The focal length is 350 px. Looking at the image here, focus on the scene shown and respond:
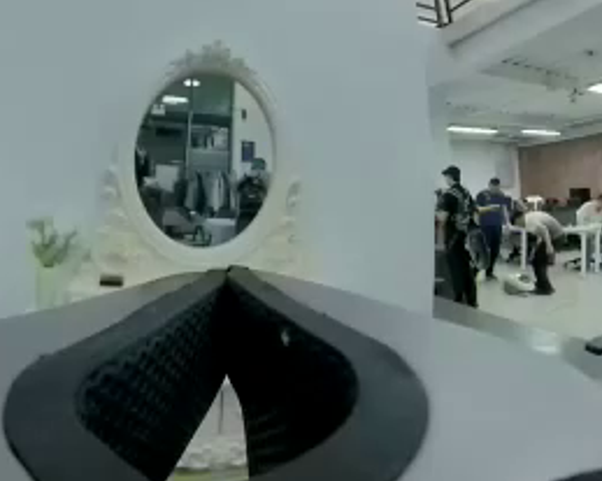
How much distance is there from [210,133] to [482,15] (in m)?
3.125

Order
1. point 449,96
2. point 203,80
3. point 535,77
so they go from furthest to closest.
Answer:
point 449,96
point 535,77
point 203,80

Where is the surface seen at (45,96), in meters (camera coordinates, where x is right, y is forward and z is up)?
(-0.768, 0.815, 0.384)

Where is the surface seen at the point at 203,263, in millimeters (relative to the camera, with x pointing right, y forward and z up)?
(-285, 1060, -77)

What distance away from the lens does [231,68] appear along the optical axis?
3.248ft

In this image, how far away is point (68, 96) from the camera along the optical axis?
0.841 metres

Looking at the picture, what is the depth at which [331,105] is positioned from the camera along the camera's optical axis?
1171 mm

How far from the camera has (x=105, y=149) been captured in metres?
0.911

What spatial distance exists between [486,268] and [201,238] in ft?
13.762

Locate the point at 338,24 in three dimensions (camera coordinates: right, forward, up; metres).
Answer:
(0.172, 1.153, 0.781)

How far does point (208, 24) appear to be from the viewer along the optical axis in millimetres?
961

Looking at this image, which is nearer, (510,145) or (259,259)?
(259,259)

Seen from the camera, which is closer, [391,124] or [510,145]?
[391,124]

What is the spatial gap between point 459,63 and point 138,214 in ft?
11.445

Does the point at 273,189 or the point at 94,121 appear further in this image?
the point at 273,189

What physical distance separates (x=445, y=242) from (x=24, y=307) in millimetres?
4058

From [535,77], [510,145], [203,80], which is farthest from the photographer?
[510,145]

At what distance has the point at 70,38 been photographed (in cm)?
80.6

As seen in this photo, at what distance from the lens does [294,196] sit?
1.137 meters

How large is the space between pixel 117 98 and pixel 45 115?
0.769 feet

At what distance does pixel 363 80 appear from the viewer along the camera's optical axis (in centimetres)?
121.9

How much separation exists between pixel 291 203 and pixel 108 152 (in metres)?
0.592

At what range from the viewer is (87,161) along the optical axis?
2.940 ft
